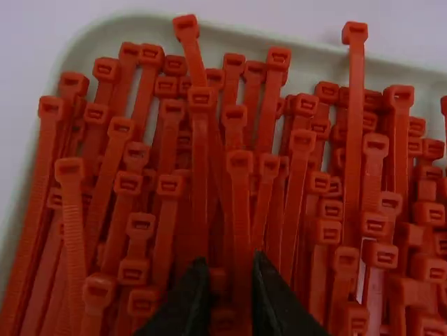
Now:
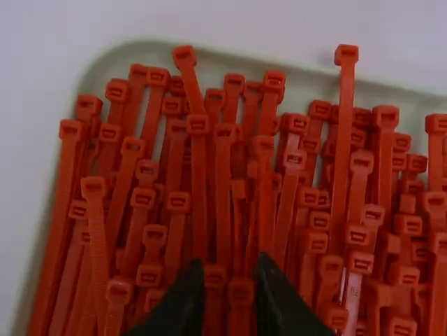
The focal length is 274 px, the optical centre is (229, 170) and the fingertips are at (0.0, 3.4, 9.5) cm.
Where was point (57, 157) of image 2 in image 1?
[35, 140]
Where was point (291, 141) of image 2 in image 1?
[298, 123]
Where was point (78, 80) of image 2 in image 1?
[63, 56]
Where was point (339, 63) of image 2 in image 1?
[348, 41]
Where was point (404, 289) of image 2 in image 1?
[429, 286]
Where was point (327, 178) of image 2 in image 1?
[337, 164]
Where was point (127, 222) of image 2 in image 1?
[111, 212]
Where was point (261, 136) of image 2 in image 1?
[265, 118]
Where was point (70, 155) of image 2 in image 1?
[50, 136]
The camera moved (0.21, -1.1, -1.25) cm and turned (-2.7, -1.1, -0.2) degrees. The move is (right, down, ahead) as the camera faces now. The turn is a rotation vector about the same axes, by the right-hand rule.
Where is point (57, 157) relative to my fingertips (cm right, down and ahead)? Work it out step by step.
Match in image 1: (35, 140)
Lens distortion: small
Corrected for the turn = (35, 140) rotated by (2.7, 1.1, 0.2) degrees = (42, 127)
Disparity in y = 127 − 157 = -30 px
Pixels from centre = 127 − 170 = -43 px
Depth = (focal length × move down − pixels from centre × move ahead) / disparity = (274 × (-1.1) − (-43) × (-1.25)) / (-30) = (-301.4 − 53.75) / (-30) = -355.15 / (-30) = 11.8 cm
Right of the camera = (x − centre x) × depth / focal length = (57 − 229) × 11.8 / 274 = -7.4 cm
Down from the camera = (y − centre y) × depth / focal length = (157 − 170) × 11.8 / 274 = -0.6 cm
From the fingertips = (right, down, depth) − fingertips = (-7.4, -0.6, 11.8) − (0.0, 3.4, 9.5) = (-7.4, -4.0, 2.3) cm
If I closed now, would that point be between the fingertips? no
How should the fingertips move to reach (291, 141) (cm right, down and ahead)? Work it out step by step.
Match in image 1: (298, 123)
Lens distortion: small
Corrected for the turn = (298, 123) rotated by (2.7, 1.1, 0.2) degrees = (304, 110)
Disparity in y = 110 − 141 = -31 px
Pixels from centre = 110 − 170 = -60 px
Depth = (focal length × move down − pixels from centre × move ahead) / disparity = (274 × (-1.1) − (-60) × (-1.25)) / (-31) = (-301.4 − 75) / (-31) = -376.4 / (-31) = 12.1 cm
Right of the camera = (x − centre x) × depth / focal length = (291 − 229) × 12.1 / 274 = 2.7 cm
Down from the camera = (y − centre y) × depth / focal length = (141 − 170) × 12.1 / 274 = -1.3 cm
From the fingertips = (right, down, depth) − fingertips = (2.7, -1.3, 12.1) − (0.0, 3.4, 9.5) = (2.7, -4.7, 2.6) cm
If I closed now, would that point be between the fingertips? no
